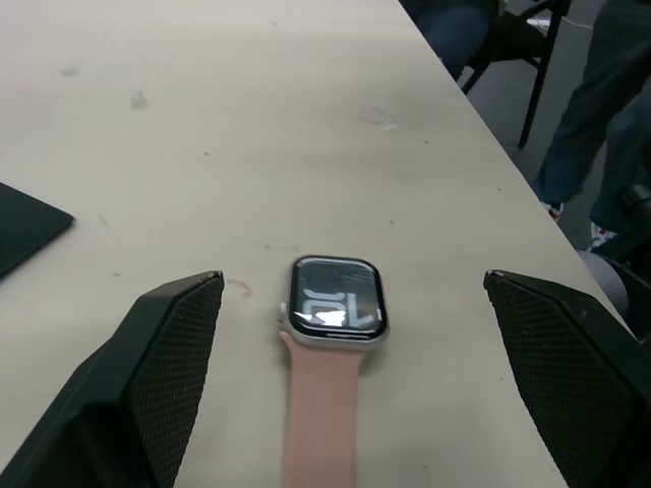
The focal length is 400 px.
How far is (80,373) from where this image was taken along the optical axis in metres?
0.06

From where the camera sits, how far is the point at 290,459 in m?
0.11

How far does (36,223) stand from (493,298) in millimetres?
169

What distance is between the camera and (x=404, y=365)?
5.34 inches

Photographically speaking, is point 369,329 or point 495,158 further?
point 495,158

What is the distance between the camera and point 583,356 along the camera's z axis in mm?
67

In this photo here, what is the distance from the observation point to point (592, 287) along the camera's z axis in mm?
171

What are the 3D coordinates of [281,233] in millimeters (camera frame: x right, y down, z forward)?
(-18, -5, 172)

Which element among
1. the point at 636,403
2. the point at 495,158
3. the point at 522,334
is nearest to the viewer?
the point at 636,403

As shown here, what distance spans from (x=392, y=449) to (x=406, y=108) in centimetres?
20.8

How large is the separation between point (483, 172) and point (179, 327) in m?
0.20

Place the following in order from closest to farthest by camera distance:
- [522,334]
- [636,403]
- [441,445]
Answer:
[636,403] < [522,334] < [441,445]

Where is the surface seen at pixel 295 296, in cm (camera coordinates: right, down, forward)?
(-0.9, 1.8, 13.9)

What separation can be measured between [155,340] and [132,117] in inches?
7.56

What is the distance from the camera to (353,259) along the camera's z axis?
0.16 meters

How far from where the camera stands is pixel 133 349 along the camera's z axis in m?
0.06

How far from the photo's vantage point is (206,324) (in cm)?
9.0

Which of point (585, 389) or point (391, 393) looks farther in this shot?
point (391, 393)

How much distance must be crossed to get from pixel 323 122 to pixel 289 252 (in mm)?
103

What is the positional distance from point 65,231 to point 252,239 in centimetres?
7.5

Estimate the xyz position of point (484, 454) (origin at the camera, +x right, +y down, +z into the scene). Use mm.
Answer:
(43, 56, 106)

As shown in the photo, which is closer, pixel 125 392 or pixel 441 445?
pixel 125 392

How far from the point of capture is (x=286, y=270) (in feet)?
0.52
